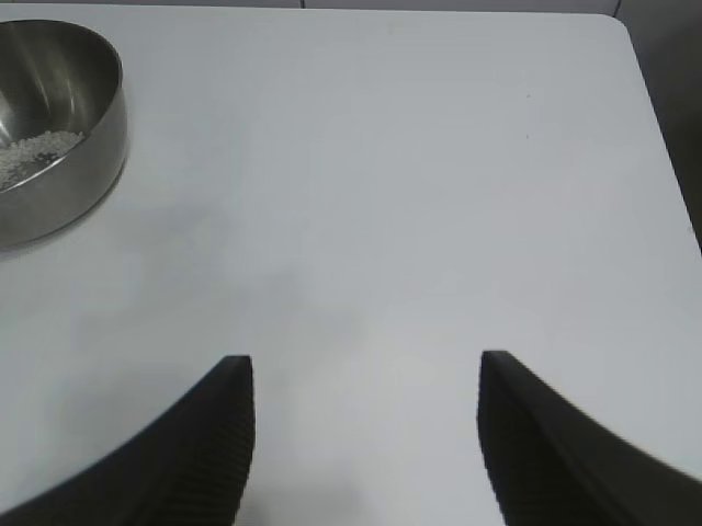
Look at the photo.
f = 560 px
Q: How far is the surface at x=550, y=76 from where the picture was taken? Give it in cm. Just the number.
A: 54.6
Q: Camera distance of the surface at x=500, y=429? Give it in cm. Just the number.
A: 10.5
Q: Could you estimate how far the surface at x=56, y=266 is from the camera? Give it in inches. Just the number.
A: 15.8
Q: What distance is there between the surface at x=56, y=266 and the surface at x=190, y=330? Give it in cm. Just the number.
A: 11.7
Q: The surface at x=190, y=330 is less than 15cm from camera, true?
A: No
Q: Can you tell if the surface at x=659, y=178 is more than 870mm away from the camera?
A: No
